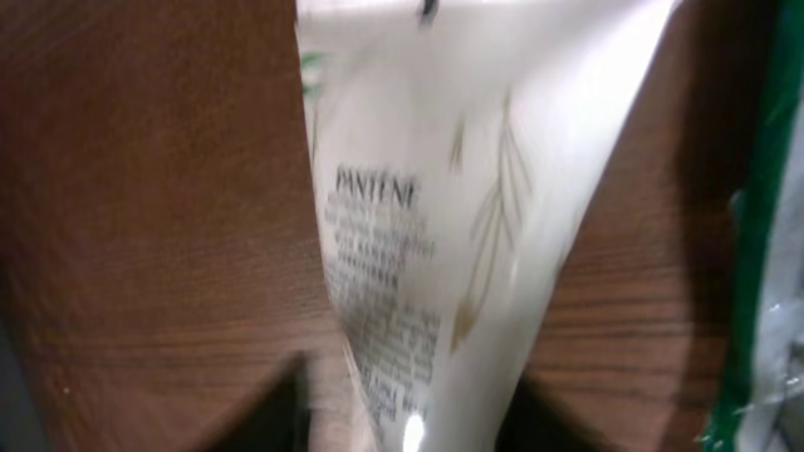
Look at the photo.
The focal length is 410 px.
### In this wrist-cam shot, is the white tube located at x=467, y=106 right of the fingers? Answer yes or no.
yes

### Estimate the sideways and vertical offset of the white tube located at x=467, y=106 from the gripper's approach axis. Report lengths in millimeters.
right: 16 millimeters, then up: 56 millimeters

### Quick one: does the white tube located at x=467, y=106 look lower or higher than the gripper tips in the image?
higher

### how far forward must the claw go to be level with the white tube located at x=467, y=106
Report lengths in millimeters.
26 millimeters

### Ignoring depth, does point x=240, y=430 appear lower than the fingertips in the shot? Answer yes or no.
yes

